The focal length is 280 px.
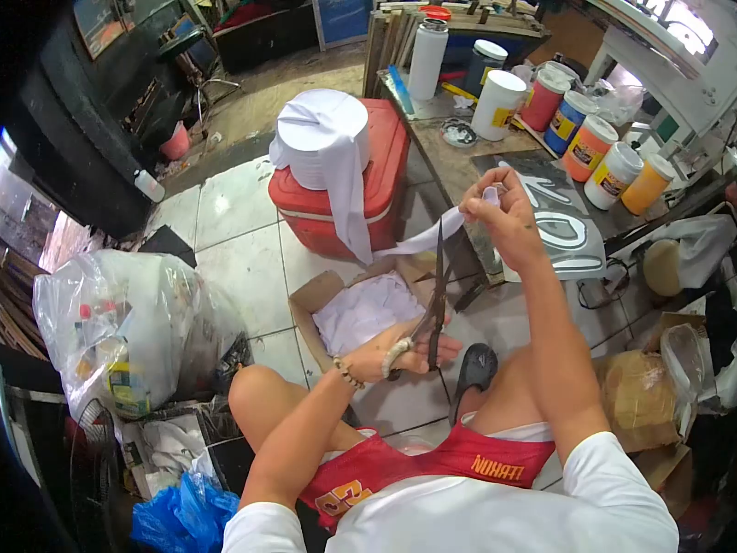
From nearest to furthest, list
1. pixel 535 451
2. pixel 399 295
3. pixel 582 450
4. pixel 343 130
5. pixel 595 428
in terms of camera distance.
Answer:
pixel 582 450
pixel 595 428
pixel 535 451
pixel 343 130
pixel 399 295

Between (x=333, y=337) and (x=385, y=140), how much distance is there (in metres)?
0.539

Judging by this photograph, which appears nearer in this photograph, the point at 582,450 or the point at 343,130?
the point at 582,450

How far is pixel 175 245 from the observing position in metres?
0.988

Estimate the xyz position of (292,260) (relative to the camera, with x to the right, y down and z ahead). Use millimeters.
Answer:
(-265, -57, 968)

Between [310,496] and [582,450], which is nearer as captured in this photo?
[582,450]

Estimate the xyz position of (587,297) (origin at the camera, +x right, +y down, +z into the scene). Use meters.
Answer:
(0.768, 0.075, 0.782)

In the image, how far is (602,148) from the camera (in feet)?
1.367

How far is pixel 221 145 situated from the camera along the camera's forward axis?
125.1 centimetres

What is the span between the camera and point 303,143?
52.8 centimetres

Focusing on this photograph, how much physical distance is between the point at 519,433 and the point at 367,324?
0.447 metres

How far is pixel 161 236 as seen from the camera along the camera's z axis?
102.3 centimetres

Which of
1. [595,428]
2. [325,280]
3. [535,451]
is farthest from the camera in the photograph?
[325,280]

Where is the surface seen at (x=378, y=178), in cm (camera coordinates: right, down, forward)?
(2.0, -23.4, 65.3)

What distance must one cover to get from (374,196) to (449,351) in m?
0.391

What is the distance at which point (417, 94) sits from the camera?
2.114 ft

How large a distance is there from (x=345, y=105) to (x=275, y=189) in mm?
266

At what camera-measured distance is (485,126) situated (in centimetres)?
57.5

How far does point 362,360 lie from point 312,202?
424 millimetres

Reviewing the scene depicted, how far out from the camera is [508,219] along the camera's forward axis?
0.904 ft

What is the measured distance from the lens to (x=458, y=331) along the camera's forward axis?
32.44 inches

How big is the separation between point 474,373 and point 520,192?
22.81 inches

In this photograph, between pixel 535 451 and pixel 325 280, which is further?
pixel 325 280
